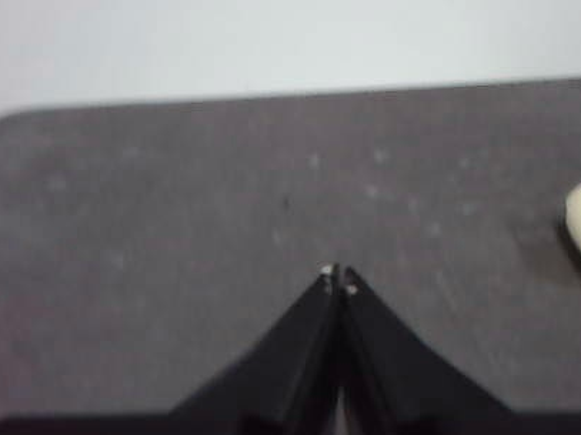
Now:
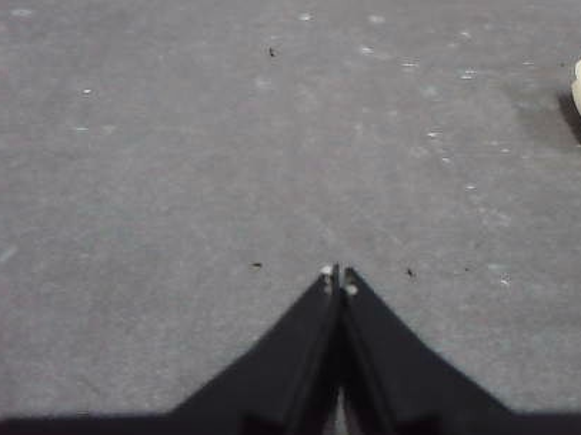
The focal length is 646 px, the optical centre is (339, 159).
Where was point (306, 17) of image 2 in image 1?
[315, 162]
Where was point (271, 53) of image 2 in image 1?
[286, 203]
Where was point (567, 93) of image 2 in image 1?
[563, 223]
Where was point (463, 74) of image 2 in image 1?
[464, 209]
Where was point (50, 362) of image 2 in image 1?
out of view
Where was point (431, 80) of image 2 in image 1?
[435, 218]
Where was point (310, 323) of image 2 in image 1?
on the gripper
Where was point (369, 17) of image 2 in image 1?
[373, 155]
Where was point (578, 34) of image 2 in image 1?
[571, 155]
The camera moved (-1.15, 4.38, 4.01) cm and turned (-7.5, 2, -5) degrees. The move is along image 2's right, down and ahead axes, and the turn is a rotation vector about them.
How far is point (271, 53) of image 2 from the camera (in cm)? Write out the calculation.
In image 1: (286, 203)
Lens distortion: small
Corrected for the turn = (286, 203) rotated by (7.5, -2, 5) degrees = (263, 113)
Shift in y = 113 − 53 = 60 px
Pixels from centre = 113 − 159 = -46 px
Depth = (focal length × move down − pixels from centre × move ahead) ÷ shift = (646 × 4.38 − (-46) × 4.01) ÷ 60 = (2829.48 − (-184.46)) ÷ 60 = 3013.94 ÷ 60 = 50.2 cm
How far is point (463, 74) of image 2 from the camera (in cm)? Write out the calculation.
In image 1: (464, 209)
Lens distortion: small
Corrected for the turn = (464, 209) rotated by (7.5, -2, 5) degrees = (439, 134)
Shift in y = 134 − 74 = 60 px
Pixels from centre = 134 − 159 = -25 px
Depth = (focal length × move down − pixels from centre × move ahead) ÷ shift = (646 × 4.38 − (-25) × 4.01) ÷ 60 = (2829.48 − (-100.25)) ÷ 60 = 2929.73 ÷ 60 = 48.8 cm
